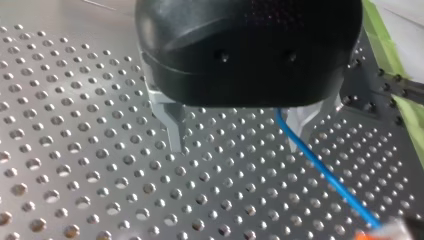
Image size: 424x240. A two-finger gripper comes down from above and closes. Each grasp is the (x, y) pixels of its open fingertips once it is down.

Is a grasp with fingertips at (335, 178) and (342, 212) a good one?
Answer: No

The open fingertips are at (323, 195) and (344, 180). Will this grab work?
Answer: Yes

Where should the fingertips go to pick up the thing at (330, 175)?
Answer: [[323, 196], [352, 192]]

